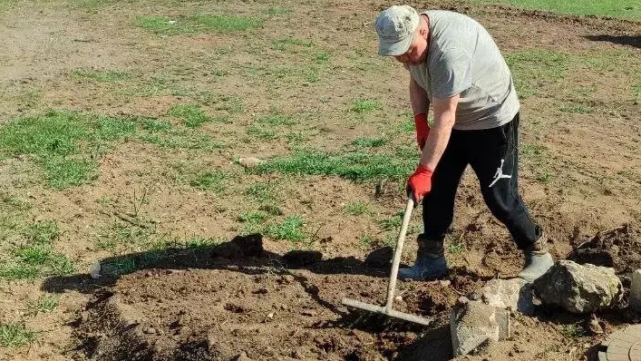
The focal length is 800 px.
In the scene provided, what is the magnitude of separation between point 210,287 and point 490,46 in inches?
80.0

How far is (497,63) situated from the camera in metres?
4.22

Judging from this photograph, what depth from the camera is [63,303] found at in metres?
4.62

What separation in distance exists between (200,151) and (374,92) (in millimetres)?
2848

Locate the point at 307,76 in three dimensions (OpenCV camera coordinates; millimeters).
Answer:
(-150, -1314, 10231)

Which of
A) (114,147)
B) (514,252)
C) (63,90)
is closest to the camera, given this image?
(514,252)

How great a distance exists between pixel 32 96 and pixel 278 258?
16.8 feet

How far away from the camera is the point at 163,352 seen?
3815 mm

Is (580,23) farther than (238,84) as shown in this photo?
Yes

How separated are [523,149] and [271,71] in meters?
4.50

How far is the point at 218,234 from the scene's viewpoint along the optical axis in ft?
18.1

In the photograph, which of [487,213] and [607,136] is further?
[607,136]

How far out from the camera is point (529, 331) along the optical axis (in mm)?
3786

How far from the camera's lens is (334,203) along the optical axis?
19.5 feet

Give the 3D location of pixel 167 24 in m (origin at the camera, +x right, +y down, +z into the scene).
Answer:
(-2.61, -2.70, 14.25)

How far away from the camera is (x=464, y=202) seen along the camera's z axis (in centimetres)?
582

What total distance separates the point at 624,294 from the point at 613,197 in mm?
1897

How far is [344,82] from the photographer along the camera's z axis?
32.6 feet

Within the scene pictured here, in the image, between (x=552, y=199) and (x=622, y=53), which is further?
(x=622, y=53)

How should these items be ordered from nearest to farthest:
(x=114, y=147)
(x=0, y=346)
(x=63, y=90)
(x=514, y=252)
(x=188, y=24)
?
(x=0, y=346) < (x=514, y=252) < (x=114, y=147) < (x=63, y=90) < (x=188, y=24)

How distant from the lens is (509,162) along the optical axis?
437cm

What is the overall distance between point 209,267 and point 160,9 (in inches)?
475

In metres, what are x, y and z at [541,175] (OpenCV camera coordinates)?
(1.77, -0.04, 6.28)
